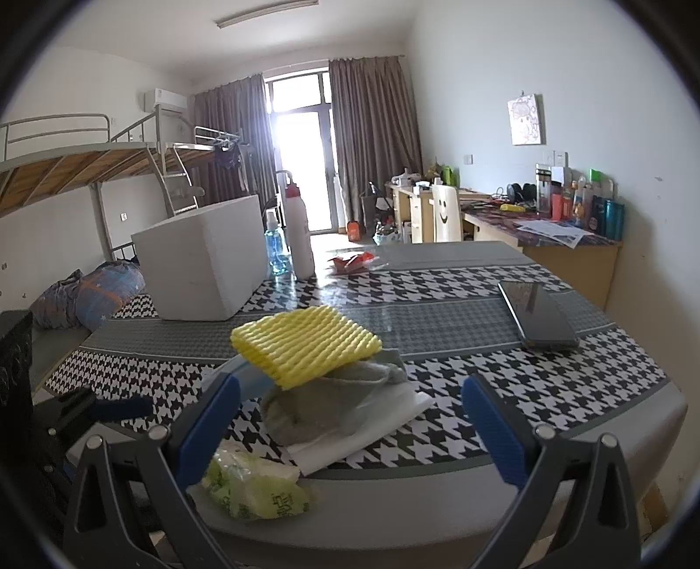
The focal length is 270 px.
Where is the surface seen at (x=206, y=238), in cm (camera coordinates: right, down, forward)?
(-19.1, -8.0, 31.3)

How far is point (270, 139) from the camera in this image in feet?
10.640

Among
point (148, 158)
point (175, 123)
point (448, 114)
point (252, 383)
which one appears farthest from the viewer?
point (175, 123)

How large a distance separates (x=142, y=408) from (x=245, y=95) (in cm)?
436.4

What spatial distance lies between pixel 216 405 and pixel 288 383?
0.212 feet

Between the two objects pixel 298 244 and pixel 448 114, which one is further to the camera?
pixel 448 114

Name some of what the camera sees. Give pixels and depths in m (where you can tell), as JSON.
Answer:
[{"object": "blue bottle", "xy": [275, 245], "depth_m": 0.493}, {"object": "grey-green sock", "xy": [323, 407], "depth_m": 0.178}, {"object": "yellow foam net", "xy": [306, 346]}, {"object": "dark phone", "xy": [536, 313], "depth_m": 0.281}, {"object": "white spray bottle", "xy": [299, 232], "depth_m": 0.447}, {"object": "white foam box", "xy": [205, 263], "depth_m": 0.331}]

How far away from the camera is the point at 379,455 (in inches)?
6.67

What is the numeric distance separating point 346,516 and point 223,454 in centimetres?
8.8

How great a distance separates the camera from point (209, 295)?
35.4 cm

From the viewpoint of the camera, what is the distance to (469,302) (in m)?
0.351

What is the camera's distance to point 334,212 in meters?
3.917

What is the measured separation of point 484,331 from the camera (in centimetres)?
28.8

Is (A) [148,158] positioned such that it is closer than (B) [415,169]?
Yes

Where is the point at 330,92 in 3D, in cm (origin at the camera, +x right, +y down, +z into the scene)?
(-28.4, -295.3, 299.7)

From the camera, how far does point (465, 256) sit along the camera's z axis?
517 millimetres

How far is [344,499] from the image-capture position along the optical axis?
141 millimetres

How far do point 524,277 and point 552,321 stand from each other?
0.171 meters
